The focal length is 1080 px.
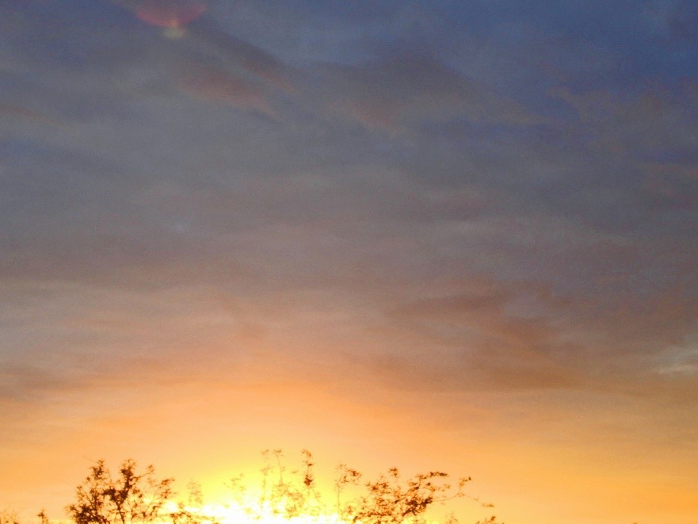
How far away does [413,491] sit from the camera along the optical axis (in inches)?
968

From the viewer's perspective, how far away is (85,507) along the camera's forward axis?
2448 centimetres

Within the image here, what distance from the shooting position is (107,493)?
2467 centimetres

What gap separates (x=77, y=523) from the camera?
24374mm
